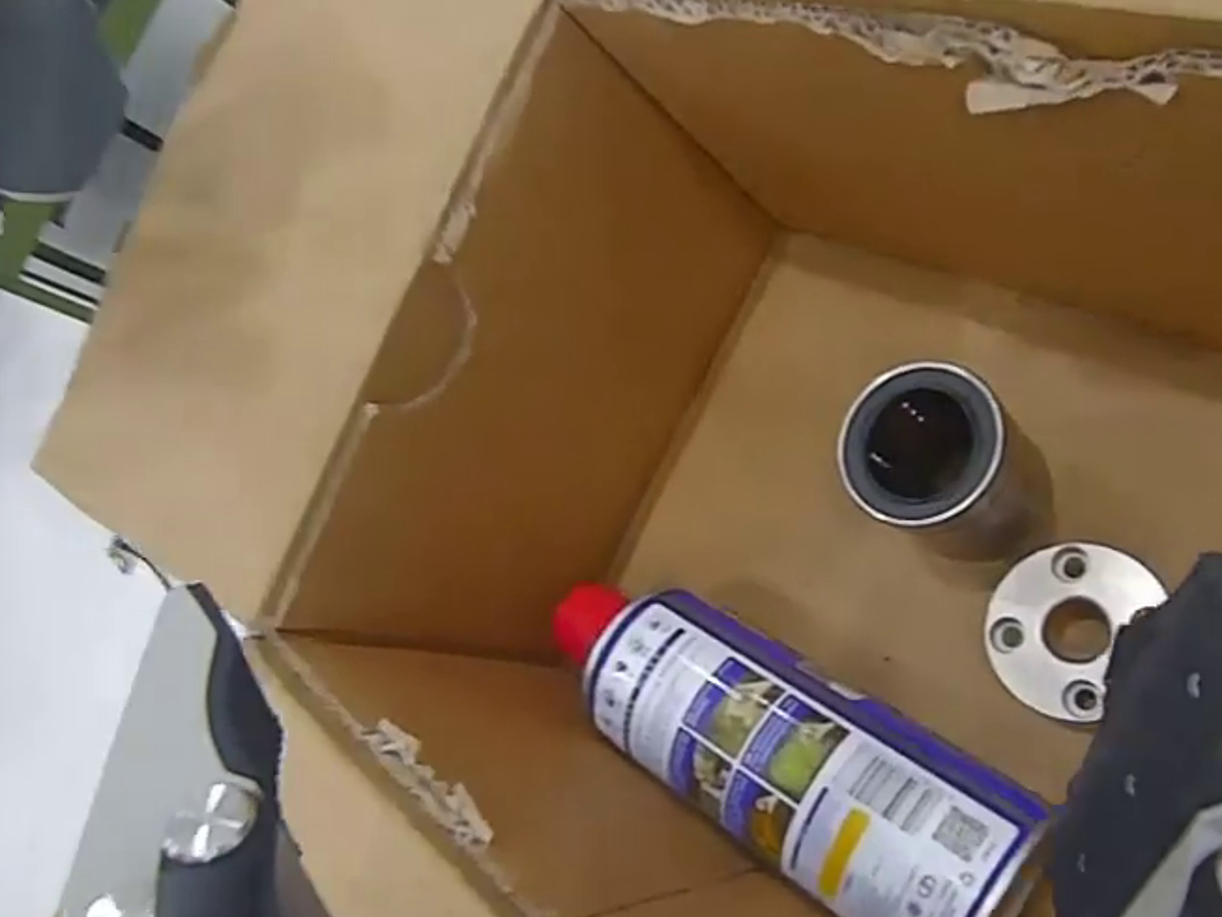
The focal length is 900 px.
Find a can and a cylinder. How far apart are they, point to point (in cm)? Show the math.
Can: at (816, 792), depth ≈ 26.8 cm
Cylinder: at (925, 466), depth ≈ 27.3 cm
Difference in the image plane ≈ 10.4 cm
Depth difference = 27.3 - 26.8 = 0.5 cm
Distance = √(difference in the image plane² + depth difference²) = √(10.4² + 0.5²) = 10.4 cm
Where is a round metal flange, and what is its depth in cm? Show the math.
Location: (1073, 624)
Edge pixels: (1018, 702), (1103, 546)
Apparent size = √((1103 - 1018)² + (702 - 546)²) = 178 px
Real size ≈ 5.6 cm
Distance from the camera = focal length · real size / apparent size = 900 · 5.6 / 178 = 28.3 cm
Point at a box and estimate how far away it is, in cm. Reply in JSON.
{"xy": [1211, 210], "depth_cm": 20.4}
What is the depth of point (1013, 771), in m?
0.300
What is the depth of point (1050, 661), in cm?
27.6
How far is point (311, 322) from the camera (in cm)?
28.8
